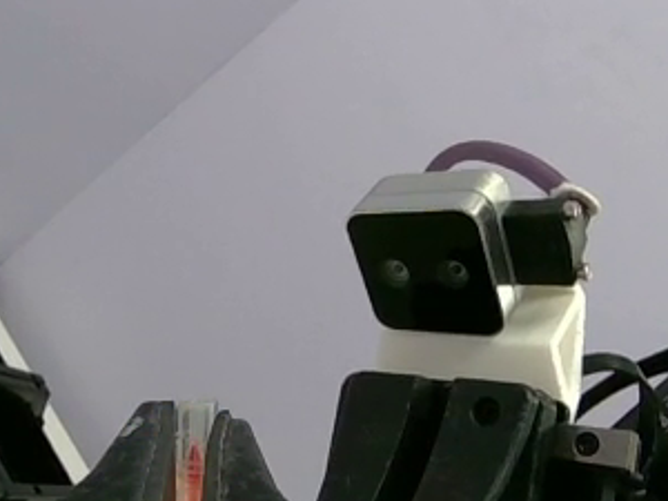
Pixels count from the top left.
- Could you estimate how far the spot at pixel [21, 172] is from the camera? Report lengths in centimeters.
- 90.2 cm.
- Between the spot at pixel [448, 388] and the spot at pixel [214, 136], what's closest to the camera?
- The spot at pixel [448, 388].
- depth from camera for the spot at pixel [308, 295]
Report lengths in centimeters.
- 90.4 cm.
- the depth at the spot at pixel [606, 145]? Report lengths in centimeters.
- 85.3 cm.
